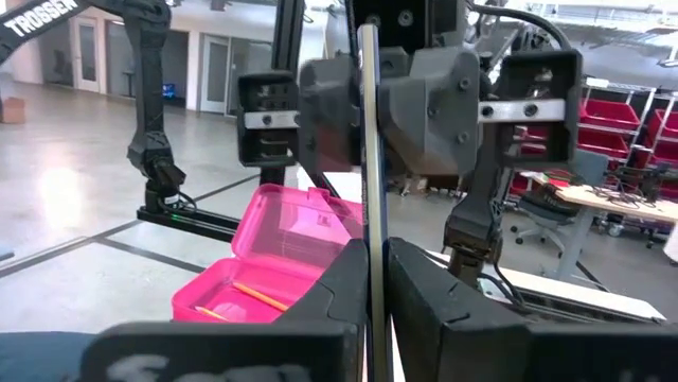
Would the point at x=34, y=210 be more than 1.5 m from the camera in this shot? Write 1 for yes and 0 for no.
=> 1
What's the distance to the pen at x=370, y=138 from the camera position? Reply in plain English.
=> The camera is 0.1 m from the pen at x=370, y=138.
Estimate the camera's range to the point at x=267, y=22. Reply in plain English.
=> The point at x=267, y=22 sits about 4.9 m away.
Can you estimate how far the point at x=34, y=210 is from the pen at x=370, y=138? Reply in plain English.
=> About 3.2 m apart.
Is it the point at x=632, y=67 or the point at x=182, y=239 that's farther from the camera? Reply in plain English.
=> The point at x=632, y=67 is more distant.
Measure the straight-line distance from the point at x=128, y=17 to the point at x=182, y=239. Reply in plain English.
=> 2.1 m
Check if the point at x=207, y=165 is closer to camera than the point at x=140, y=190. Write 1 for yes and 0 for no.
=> 0
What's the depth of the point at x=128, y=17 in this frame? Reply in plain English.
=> It's 0.6 m away.
